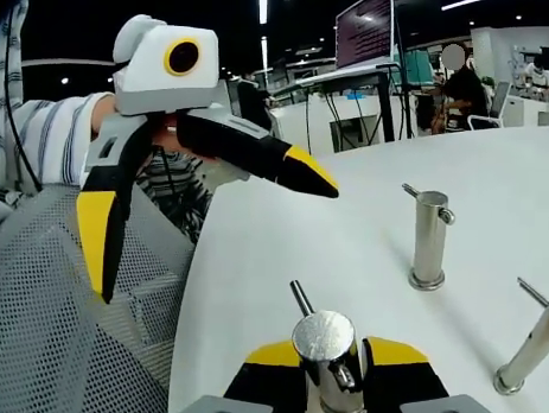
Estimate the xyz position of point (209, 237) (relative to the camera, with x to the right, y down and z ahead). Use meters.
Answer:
(-0.079, 0.036, 0.293)

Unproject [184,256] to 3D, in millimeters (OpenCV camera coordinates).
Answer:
(-105, 55, 271)

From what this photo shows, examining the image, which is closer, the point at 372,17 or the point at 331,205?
the point at 331,205

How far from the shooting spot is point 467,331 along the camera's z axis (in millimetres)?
96

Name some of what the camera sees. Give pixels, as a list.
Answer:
- cotter pin (300, 296)

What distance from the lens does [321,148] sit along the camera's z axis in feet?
6.40

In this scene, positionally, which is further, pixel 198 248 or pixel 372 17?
pixel 372 17

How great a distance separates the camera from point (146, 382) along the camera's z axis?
0.14 metres

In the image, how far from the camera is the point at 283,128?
6.716 feet

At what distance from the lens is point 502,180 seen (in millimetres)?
225

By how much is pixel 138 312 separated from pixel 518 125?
3662 mm

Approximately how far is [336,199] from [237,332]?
194 millimetres

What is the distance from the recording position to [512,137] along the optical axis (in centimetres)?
38.7

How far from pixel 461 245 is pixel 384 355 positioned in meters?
0.14

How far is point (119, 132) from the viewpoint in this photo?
0.13 m

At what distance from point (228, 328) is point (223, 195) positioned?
0.29m

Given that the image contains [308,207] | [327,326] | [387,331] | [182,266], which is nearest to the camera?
[327,326]

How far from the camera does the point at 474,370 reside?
0.243 ft
